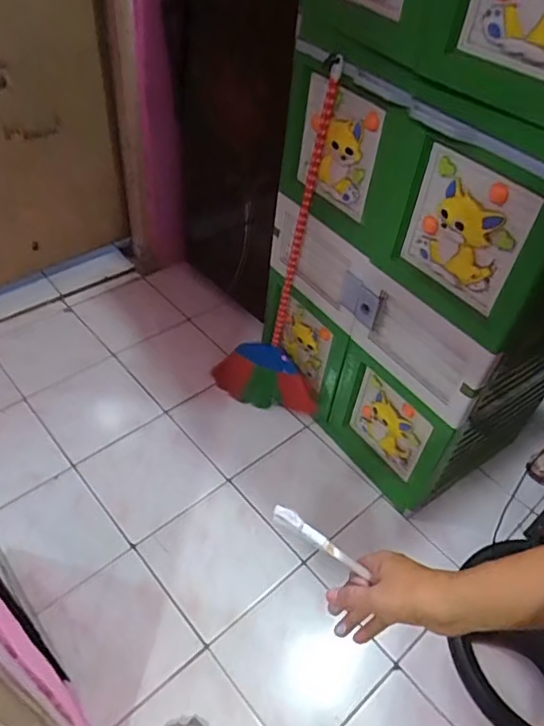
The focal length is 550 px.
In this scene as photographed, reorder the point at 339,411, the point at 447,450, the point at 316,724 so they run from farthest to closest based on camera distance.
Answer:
the point at 339,411
the point at 447,450
the point at 316,724

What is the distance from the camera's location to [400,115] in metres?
0.990

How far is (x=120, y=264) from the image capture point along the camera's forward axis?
81.94 inches

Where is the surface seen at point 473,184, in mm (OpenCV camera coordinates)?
(345, -305, 940)

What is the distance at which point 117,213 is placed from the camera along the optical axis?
80.33 inches

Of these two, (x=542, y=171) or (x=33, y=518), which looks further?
(x=33, y=518)

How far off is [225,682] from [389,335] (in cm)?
82.9

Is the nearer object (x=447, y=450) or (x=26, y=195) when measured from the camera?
(x=447, y=450)

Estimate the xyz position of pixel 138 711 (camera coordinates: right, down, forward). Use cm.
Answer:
(-26.7, 69.6, 109.9)

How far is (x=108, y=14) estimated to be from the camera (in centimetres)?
159.0

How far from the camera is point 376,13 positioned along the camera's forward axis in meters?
0.952

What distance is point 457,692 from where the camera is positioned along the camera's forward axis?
119.5 cm

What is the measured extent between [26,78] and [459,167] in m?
1.308

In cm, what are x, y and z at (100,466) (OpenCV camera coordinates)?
(-46.9, 28.4, 150.7)

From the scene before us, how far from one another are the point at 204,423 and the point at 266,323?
36.8 centimetres

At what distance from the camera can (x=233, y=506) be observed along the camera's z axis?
4.792 ft

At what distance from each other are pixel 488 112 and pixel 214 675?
119.2cm

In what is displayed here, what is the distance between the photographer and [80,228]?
1992 mm

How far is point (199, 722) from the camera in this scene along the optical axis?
3.601ft

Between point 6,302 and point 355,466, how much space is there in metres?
1.310

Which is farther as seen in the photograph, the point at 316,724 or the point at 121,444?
the point at 121,444

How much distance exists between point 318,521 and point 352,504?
0.105m

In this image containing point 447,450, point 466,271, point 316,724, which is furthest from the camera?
point 447,450
